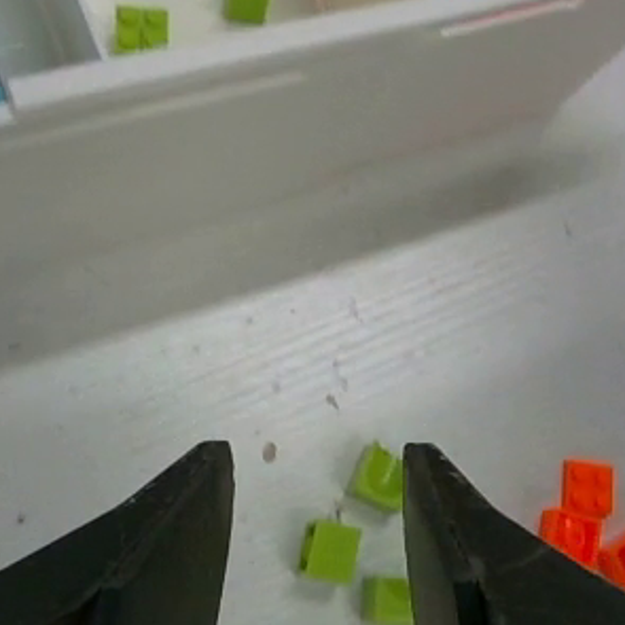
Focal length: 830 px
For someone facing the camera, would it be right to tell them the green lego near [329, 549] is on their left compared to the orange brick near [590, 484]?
No

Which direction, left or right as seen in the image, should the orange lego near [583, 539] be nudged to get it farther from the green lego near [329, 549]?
Right

